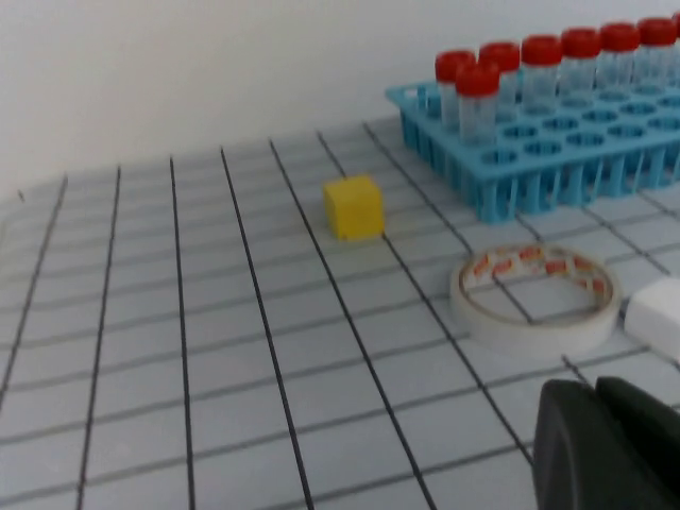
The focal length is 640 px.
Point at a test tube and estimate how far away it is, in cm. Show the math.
Location: (449, 61)
Endpoints: (455, 50), (455, 126)
Span in the image = 126 - 50 = 76 px
Real span ≈ 5.8 cm
Distance = focal length · real span / span in the image = 640 · 5.8 / 76 = 48.8 cm
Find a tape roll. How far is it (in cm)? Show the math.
Location: (508, 335)
Endpoints: (451, 301), (621, 301)
Span in the image = 621 - 451 = 170 px
Real span ≈ 9.3 cm
Distance = focal length · real span / span in the image = 640 · 9.3 / 170 = 35.0 cm
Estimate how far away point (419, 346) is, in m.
0.366
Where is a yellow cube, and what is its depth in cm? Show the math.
Location: (353, 199)
Endpoints: (349, 178), (359, 238)
Span in the image = √((359 - 349)² + (238 - 178)²) = 61 px
Real span ≈ 4.5 cm
Distance = focal length · real span / span in the image = 640 · 4.5 / 61 = 47.2 cm
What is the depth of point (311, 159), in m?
0.619
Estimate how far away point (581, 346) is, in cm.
34.8
